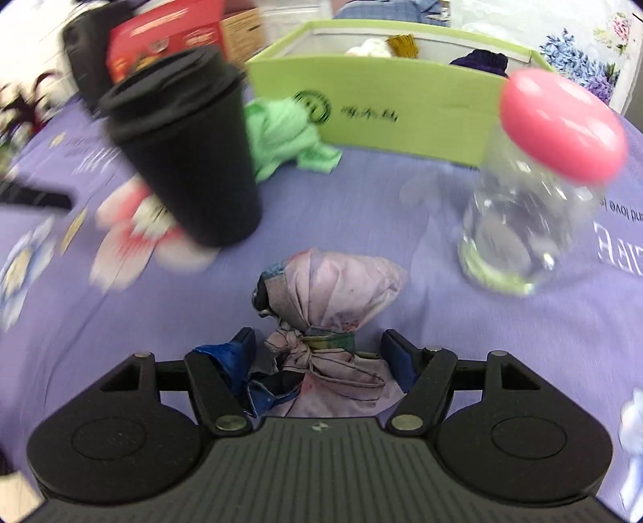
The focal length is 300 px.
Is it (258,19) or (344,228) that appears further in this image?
(258,19)

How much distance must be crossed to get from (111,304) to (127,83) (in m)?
0.15

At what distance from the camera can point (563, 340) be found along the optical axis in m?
0.14

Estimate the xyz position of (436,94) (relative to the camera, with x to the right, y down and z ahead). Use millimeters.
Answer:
(87, -126, 189)

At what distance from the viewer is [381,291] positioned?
0.12 meters

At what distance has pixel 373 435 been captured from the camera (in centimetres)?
5.3

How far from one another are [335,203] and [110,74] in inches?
18.77

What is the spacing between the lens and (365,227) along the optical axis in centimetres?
20.6

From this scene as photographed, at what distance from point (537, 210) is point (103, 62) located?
0.60 metres

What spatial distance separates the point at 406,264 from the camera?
0.614 feet

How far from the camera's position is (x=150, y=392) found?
0.06 m

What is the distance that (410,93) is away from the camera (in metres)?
0.20

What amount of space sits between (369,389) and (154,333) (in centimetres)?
13.4

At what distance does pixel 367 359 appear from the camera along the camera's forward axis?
0.12 meters

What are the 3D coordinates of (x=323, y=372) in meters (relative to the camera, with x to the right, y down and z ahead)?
(0.001, 0.045, 0.118)

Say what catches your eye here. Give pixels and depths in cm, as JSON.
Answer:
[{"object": "green box", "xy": [402, 109], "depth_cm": 21.1}, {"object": "black cup", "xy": [189, 149], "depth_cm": 12.8}, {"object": "pink cap", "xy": [561, 127], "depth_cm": 7.6}, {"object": "green cloth", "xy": [289, 133], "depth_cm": 21.9}]

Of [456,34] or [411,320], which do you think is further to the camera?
[456,34]

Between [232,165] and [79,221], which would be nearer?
[232,165]
